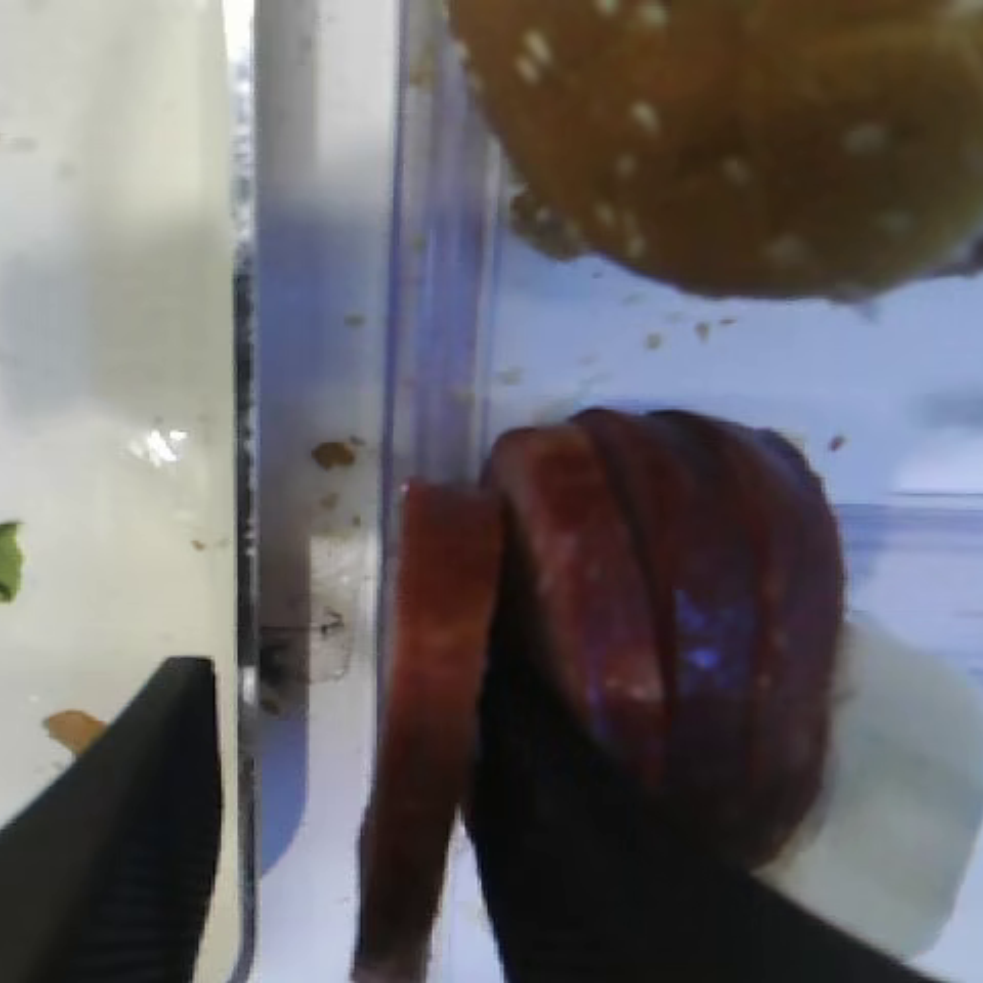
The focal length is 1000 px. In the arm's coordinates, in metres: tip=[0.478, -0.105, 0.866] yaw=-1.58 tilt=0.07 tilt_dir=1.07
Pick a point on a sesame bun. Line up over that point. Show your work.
Sesame bun: pixel (754, 123)
Spot straight below the gripper: (365, 554)
Gap right in the picture: about 0.030 m
Gap up in the picture: about 0.070 m
Picture right, in the arm's axes = (cos(yaw), sin(yaw)) = (cos(-1.58), sin(-1.58)) = (-0.009, -1.000)
Picture up, in the arm's axes = (-sin(yaw), cos(yaw)) = (1.000, -0.009)
Move = gap right * picture right + gap up * picture up = 0.030 * (-0.009, -1.000) + 0.070 * (1.000, -0.009) = (0.070, -0.031) m
Target = tip + move = (0.478, -0.105) + (0.070, -0.031) = (0.548, -0.136) m
Length of the move = sqrt(0.070^2 + (-0.031)^2) = 0.077 m
Lined up to begin with (within 0.02 m)? 0.077 >= 0.02, so no
